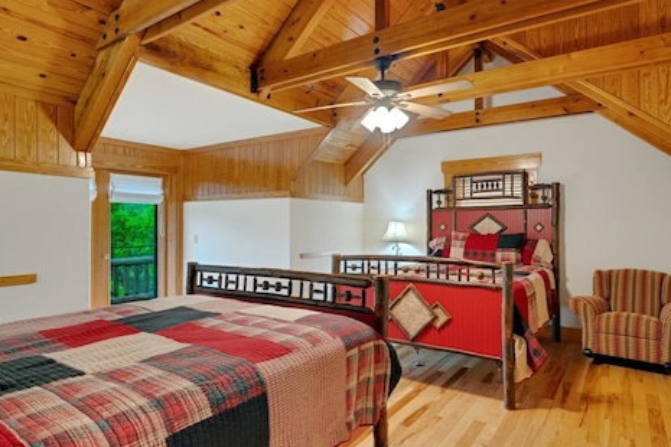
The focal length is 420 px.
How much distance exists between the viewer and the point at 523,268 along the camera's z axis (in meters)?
4.39

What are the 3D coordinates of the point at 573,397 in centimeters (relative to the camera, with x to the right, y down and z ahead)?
(182, 132, 321)

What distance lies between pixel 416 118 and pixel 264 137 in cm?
205

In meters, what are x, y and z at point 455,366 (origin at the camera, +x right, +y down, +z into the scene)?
(1.11, 1.32, 3.88)

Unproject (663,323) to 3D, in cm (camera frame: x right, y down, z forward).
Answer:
(280, 85, 357)

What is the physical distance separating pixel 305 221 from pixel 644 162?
382 centimetres

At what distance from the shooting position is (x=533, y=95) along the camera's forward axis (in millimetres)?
4978

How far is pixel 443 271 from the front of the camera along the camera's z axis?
422 cm

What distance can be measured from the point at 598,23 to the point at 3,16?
14.1 ft

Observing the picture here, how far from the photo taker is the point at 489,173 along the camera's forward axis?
519cm

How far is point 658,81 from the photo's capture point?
3.28 m

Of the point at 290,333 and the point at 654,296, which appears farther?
the point at 654,296

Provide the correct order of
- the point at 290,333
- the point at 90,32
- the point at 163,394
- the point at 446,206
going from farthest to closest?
the point at 446,206 → the point at 90,32 → the point at 290,333 → the point at 163,394

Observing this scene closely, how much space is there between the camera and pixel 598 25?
3.37 m

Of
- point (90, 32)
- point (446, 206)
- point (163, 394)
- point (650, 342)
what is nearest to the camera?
point (163, 394)

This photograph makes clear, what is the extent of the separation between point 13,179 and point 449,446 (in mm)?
3522

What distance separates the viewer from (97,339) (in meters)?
1.67

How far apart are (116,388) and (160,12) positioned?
2.24 m

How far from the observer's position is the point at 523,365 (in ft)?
10.2

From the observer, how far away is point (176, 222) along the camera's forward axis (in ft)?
20.4

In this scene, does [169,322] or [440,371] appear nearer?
[169,322]

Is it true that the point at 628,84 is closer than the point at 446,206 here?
Yes

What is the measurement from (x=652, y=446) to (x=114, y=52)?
14.1 ft
